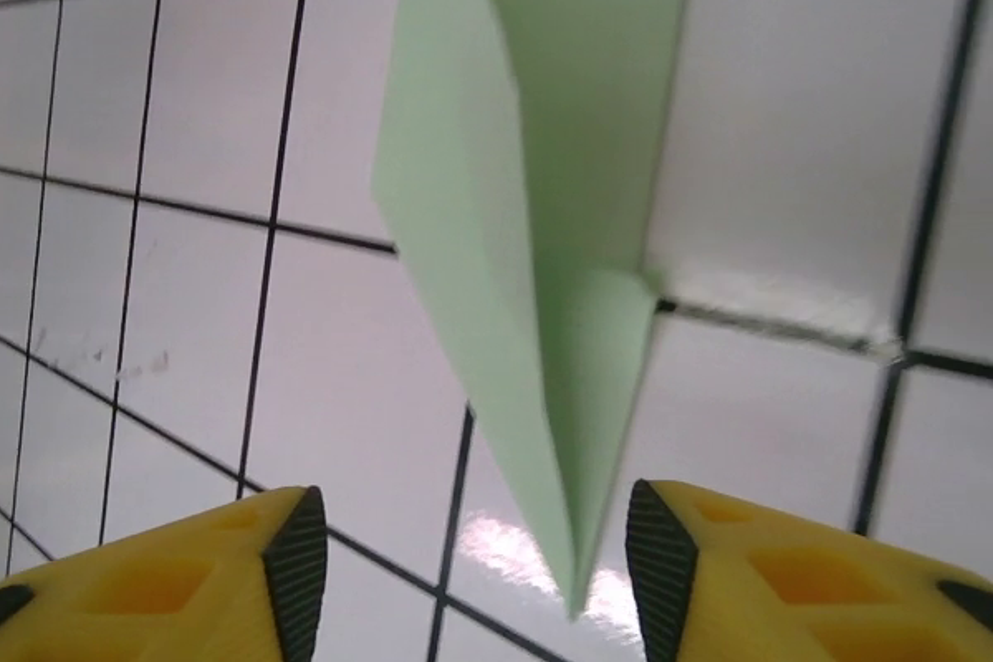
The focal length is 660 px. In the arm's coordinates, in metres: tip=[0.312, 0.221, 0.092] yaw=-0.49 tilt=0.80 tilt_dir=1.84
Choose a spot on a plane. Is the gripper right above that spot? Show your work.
Plane: at (546, 187)
Going straight down, the gripper lands at: (667, 437)
Offset right in the picture ~ -0.029 m
Offset up in the picture ~ 0.065 m
Picture right, in the arm's axes = (cos(yaw), sin(yaw)) = (cos(-0.49), sin(-0.49)) = (0.882, -0.471)
Picture up, in the arm's axes = (-sin(yaw), cos(yaw)) = (0.471, 0.882)
Move = offset right * picture right + offset up * picture up = -0.029 * (0.882, -0.471) + 0.065 * (0.471, 0.882) = (0.005, 0.071) m
Goal = tip + move = (0.312, 0.221) + (0.005, 0.071) = (0.317, 0.292) m
Distance to move = sqrt(0.005**2 + 0.071**2) = 0.071 m
Lined up (within 0.02 m)? 0.071 >= 0.02, so no
